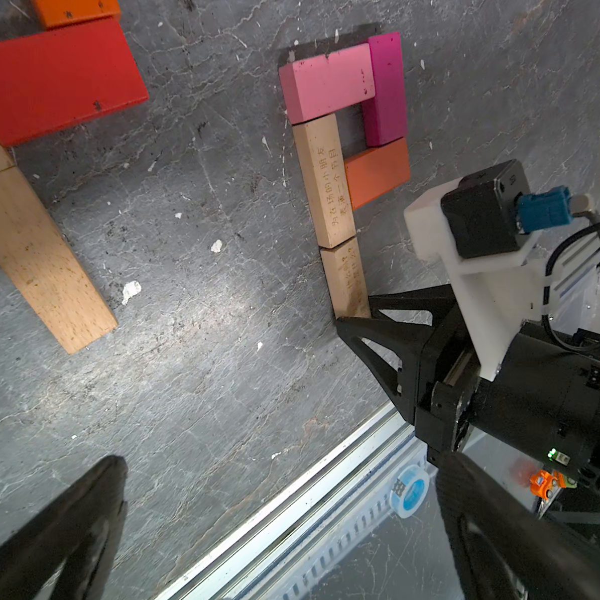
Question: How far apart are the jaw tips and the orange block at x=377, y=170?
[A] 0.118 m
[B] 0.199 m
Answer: B

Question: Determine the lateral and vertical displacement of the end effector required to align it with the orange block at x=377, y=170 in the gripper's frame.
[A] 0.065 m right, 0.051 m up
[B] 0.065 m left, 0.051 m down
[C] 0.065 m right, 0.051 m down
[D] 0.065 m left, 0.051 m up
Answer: A

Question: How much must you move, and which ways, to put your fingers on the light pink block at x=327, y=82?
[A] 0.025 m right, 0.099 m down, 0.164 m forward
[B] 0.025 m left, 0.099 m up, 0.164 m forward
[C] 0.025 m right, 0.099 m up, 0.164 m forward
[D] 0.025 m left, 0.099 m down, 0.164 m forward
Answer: C

